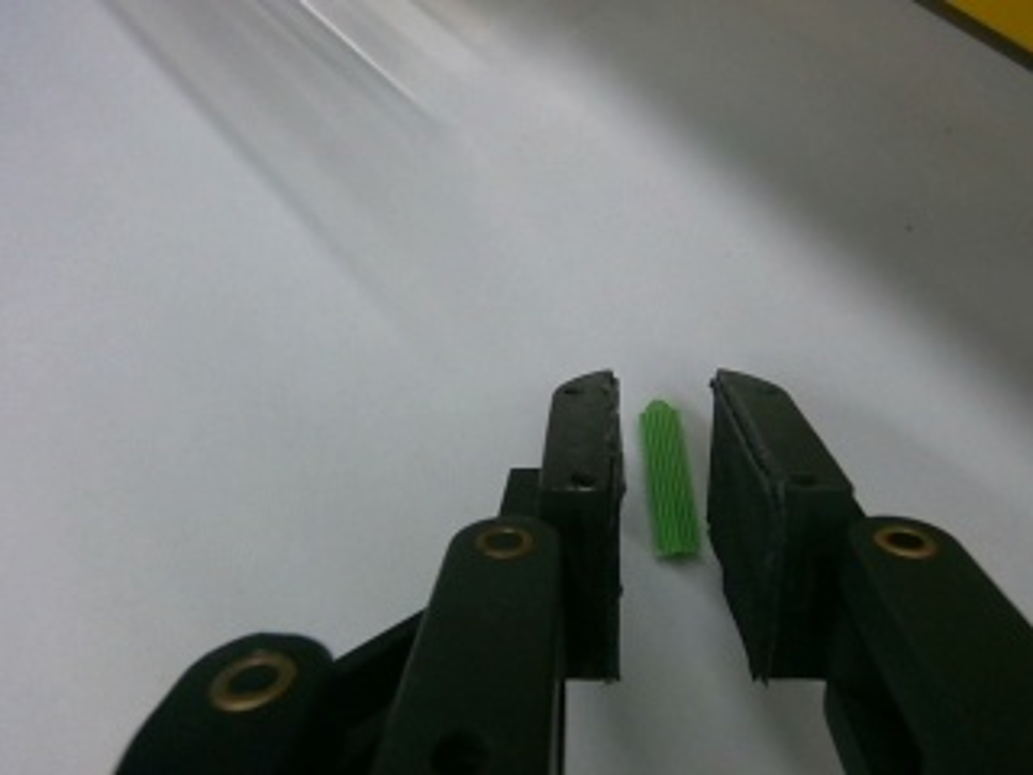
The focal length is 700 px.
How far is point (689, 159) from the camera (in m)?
0.137
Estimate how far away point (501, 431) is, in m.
0.121
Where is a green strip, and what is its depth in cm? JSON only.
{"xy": [660, 427], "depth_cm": 11.6}
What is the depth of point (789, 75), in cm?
14.2
